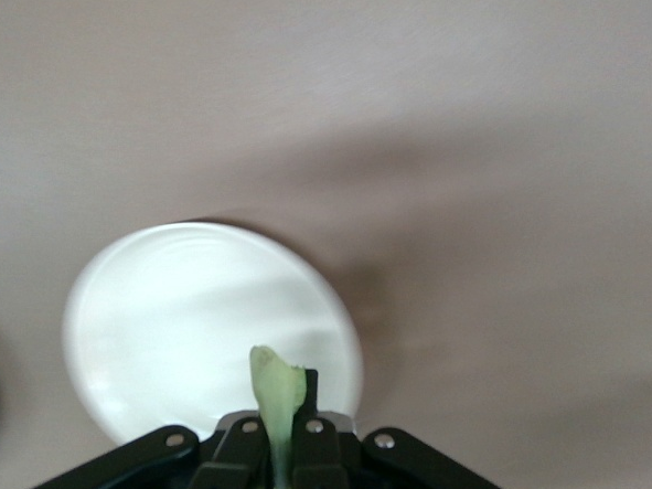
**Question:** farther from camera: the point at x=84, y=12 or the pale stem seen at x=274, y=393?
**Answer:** point at x=84, y=12

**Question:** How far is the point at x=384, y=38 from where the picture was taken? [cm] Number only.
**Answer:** 24.2

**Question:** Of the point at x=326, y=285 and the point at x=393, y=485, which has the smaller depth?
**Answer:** point at x=393, y=485

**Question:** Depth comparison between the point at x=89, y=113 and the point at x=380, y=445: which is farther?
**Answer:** point at x=89, y=113

